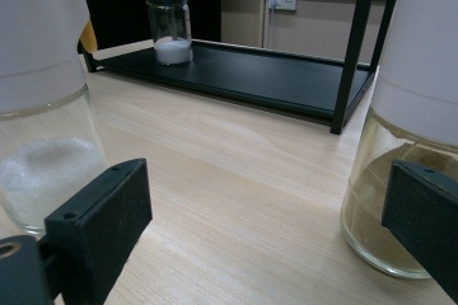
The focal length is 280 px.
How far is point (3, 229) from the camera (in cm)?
16.6
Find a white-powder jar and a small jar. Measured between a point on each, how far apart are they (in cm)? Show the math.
White-powder jar: pixel (27, 127), depth ≈ 12.2 cm
Small jar: pixel (169, 31), depth ≈ 40.4 cm
Difference in the image plane ≈ 16.7 cm
Depth difference = 40.4 − 12.2 = 28.2 cm
Straight-line distance = √(difference in the image plane² + depth difference²) = √(16.7² + 28.2²) = 32.8 cm
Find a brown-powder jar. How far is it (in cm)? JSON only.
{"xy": [443, 127], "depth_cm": 9.8}
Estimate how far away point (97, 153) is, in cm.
15.7
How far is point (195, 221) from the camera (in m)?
0.174
